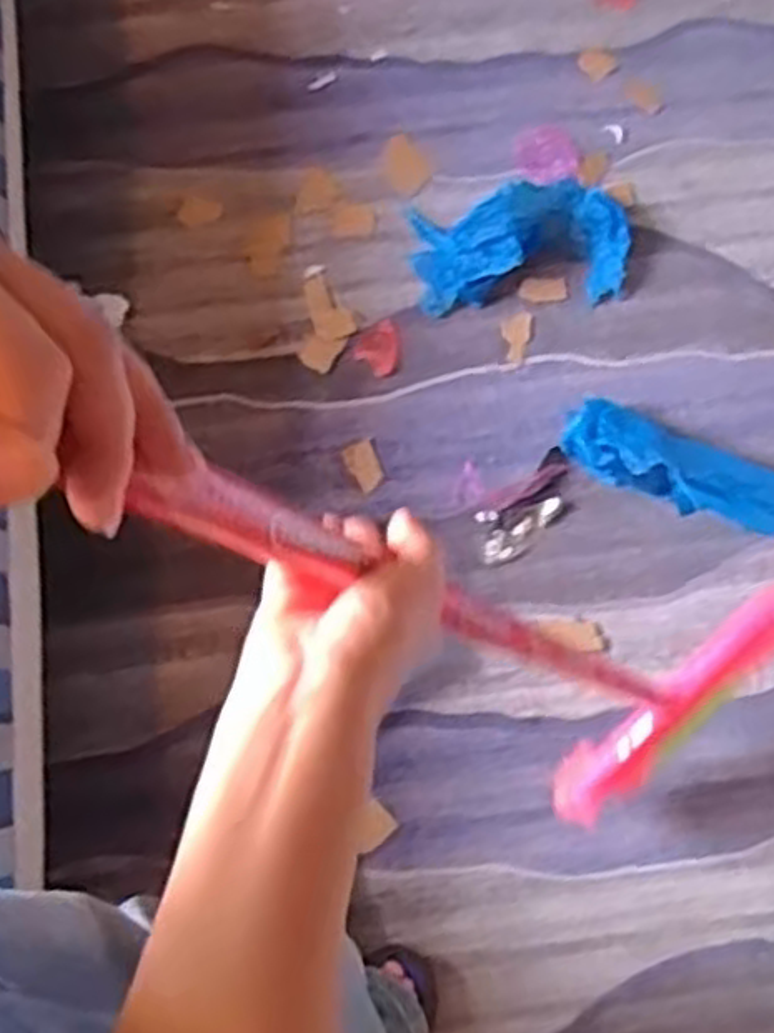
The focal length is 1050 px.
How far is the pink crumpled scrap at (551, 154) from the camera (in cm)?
141.9
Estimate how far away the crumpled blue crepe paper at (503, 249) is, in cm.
134.9
